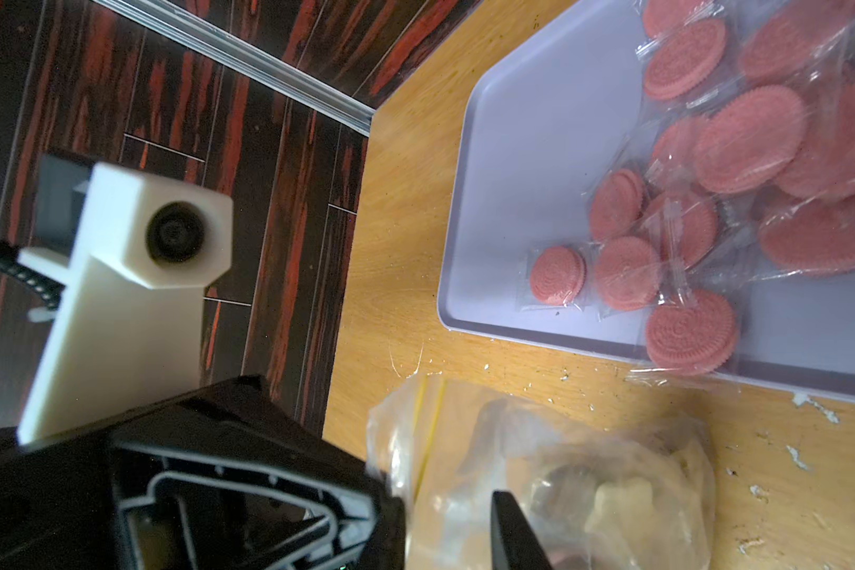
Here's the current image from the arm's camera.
[request] How far forward must the end effector still travel before its fingertips come level with the tray located at column 551, row 114? Report lengths in metres. Roughly is fine.
[reply] 0.29 m
[request] Alignment to the tray located at column 551, row 114, two components please: lateral and vertical. Report lengths in metres. Roughly is fine.
[reply] right 0.10 m, up 0.09 m
